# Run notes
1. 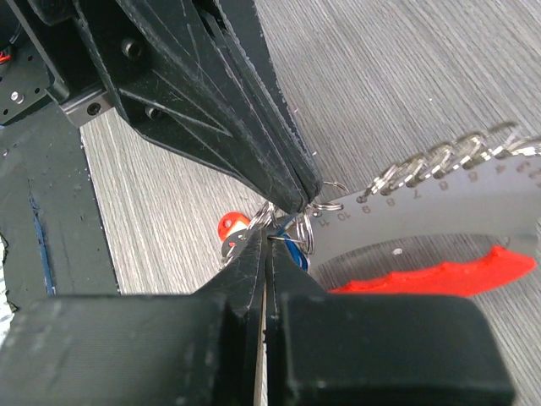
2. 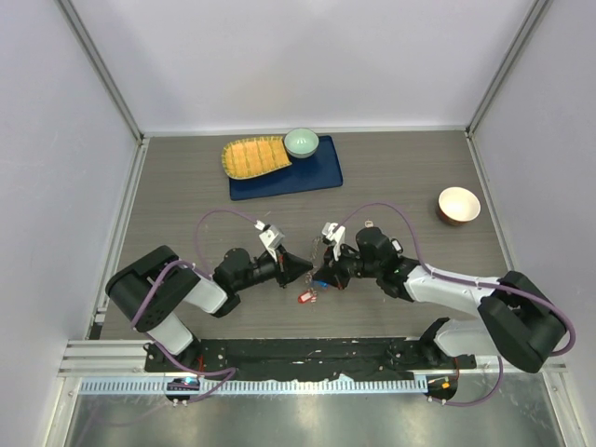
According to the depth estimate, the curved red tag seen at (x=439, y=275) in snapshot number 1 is 172 mm from the camera.
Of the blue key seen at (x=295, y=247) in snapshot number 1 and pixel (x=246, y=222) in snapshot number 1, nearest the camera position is the blue key seen at (x=295, y=247) in snapshot number 1.
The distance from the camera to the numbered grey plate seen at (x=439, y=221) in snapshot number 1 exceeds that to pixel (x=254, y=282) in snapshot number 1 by 79 mm.
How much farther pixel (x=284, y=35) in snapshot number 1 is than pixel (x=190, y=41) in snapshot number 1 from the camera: 149 mm.
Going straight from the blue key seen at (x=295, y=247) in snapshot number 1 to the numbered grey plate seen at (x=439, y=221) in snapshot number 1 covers 81 mm.
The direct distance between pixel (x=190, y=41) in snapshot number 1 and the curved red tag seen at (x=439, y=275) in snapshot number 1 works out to 160 mm.
